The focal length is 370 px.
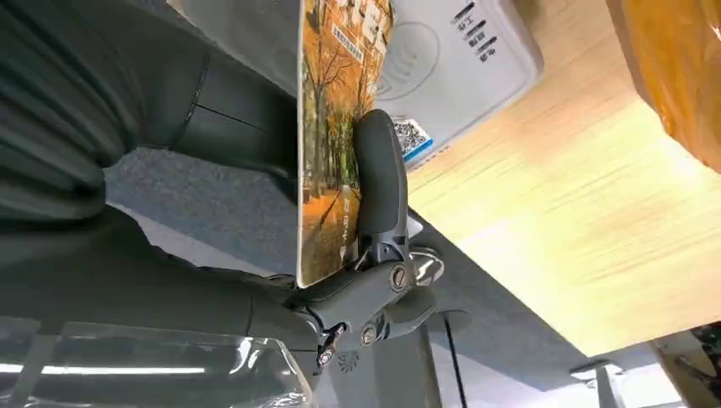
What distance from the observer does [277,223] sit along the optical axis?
139.1 cm

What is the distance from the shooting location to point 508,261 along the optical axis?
0.985 ft

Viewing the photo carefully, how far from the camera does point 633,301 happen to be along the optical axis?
0.371 m

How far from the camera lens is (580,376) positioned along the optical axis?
9.723ft

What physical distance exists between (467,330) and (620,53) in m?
2.260

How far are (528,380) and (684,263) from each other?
322.8cm

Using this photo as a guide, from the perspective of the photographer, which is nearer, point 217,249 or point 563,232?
point 563,232

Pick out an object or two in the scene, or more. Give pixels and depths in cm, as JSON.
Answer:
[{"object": "grey sensor", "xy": [459, 59], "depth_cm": 14.0}]

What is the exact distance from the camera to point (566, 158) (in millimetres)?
220

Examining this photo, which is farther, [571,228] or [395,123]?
[571,228]

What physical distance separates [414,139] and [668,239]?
0.262m

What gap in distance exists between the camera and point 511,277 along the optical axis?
0.319m

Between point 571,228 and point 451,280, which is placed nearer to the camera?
point 571,228

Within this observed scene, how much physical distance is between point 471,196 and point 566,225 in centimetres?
8.8

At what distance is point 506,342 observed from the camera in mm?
2393

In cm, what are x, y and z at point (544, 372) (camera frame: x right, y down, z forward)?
(146.9, 133.5, 292.8)

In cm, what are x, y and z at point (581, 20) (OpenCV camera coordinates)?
(9.7, -8.2, 16.0)

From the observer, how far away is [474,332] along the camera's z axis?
88.56 inches
